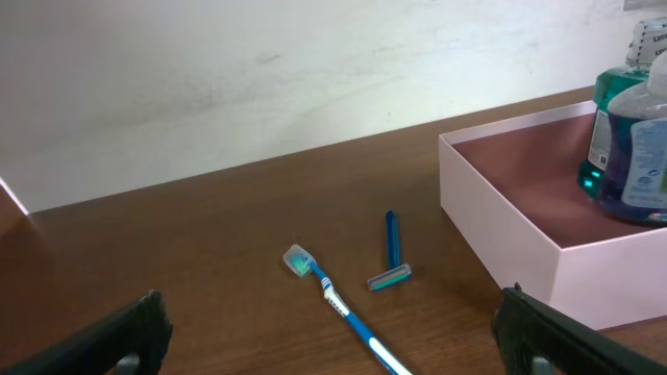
> What forward advance puts the fingertips level with the bottle at pixel (x=633, y=188)? [cm]
For the fingertips to be even with the bottle at pixel (x=633, y=188), the arm must advance 18.4 centimetres.
> how much distance between gripper fingers and the blue toothbrush at pixel (x=299, y=260)
[cm]
The Euclidean distance from the gripper fingertips to the blue toothbrush at pixel (x=299, y=260) is 26.5 centimetres.
> Which way must you shift to be aligned with the bottle at pixel (x=633, y=188): left or right?
To line up with the bottle at pixel (x=633, y=188), the gripper must shift right.
